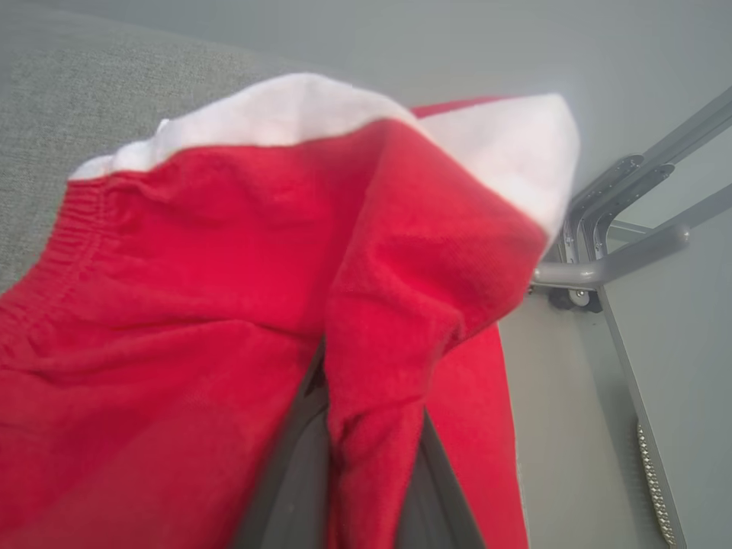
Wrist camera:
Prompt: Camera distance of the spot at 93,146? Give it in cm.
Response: 21.2 cm

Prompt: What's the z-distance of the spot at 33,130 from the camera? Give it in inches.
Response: 8.1 in

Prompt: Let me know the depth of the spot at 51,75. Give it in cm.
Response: 23.2 cm

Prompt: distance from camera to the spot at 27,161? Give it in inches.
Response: 7.6 in

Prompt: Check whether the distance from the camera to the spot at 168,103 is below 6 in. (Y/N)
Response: N

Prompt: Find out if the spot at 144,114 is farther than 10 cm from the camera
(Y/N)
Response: Y

